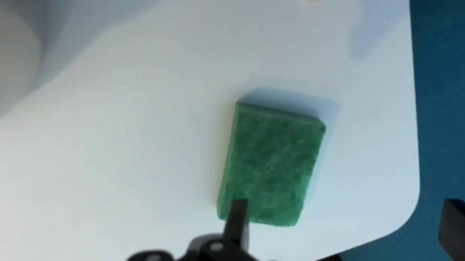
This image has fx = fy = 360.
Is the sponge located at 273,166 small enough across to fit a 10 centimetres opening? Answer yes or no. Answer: yes
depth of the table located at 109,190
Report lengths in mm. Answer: 251 millimetres
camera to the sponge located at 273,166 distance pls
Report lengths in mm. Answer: 247 millimetres
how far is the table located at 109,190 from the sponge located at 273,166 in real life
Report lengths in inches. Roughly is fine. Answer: 5 inches
